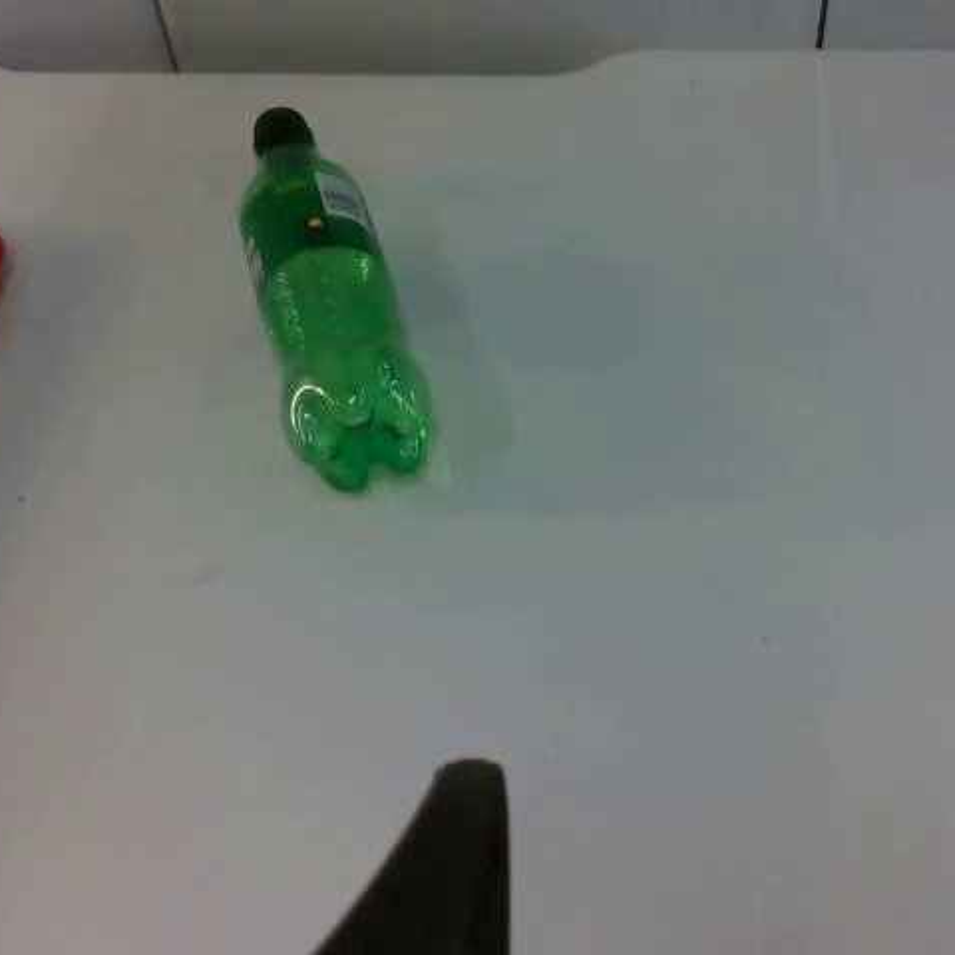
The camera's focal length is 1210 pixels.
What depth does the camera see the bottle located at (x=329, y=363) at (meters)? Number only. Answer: 0.489
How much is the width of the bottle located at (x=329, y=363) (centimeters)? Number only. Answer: 5.7
